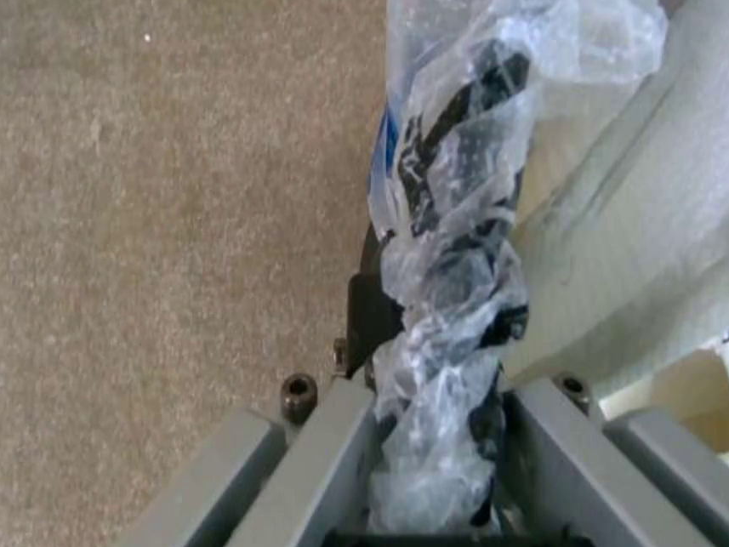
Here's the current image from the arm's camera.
How far from the camera would you say point (244, 464) is in mm? Answer: 82 millimeters
What's the depth to point (165, 31) in mm? Answer: 315 millimeters
Where along the depth axis is point (60, 221), counting from the camera in mm? Answer: 287 millimeters
Which is farther away in this picture, point (437, 472) or point (105, 309)? Answer: point (105, 309)
Which one is closer to the lens, point (288, 268) or point (630, 440), in this image? Answer: point (630, 440)
Work out how far point (630, 440) is from point (60, 221). [mm] Answer: 341 millimeters
Estimate the distance that separates point (165, 31) and point (244, 464). [mm] Answer: 316 millimeters
Any idea how far point (288, 268) is from point (437, 472) in mm? Answer: 234 millimeters
